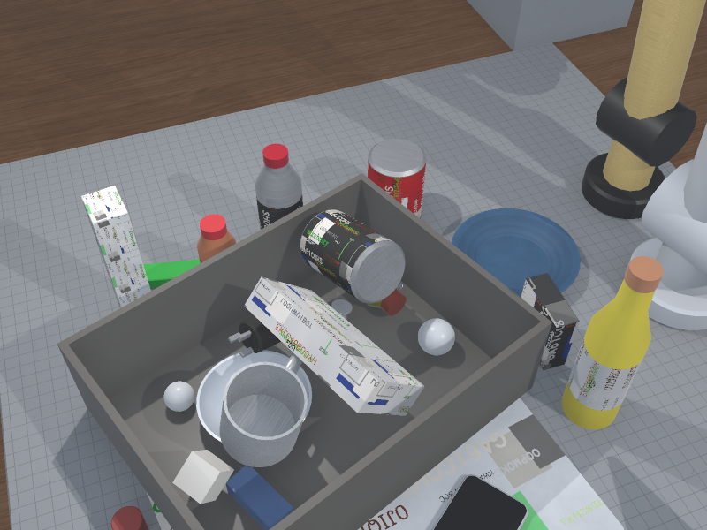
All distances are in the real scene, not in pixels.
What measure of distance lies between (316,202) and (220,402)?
0.832ft

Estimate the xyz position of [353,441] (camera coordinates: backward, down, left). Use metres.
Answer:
(-0.842, 0.189, 0.000)

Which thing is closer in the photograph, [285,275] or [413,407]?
[413,407]

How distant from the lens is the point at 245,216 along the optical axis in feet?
3.539

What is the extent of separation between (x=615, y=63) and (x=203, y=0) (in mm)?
1652

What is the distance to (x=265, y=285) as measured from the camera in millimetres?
827

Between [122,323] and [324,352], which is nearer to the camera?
[324,352]

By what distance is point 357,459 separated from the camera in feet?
2.714

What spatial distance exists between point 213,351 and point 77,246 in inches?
10.51

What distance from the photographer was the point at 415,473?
79.6 cm

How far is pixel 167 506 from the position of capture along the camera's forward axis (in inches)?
28.19

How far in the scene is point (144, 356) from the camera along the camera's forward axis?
2.864ft

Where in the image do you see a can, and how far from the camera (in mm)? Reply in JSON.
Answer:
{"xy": [353, 255], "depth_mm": 834}

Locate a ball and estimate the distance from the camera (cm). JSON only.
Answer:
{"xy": [436, 336], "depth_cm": 88.8}

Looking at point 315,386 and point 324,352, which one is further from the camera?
point 315,386

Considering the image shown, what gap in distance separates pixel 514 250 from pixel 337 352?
370 mm

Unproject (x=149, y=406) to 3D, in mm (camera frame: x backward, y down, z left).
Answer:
(-870, 157, 226)

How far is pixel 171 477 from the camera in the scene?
81.3 centimetres

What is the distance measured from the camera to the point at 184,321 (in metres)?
0.883
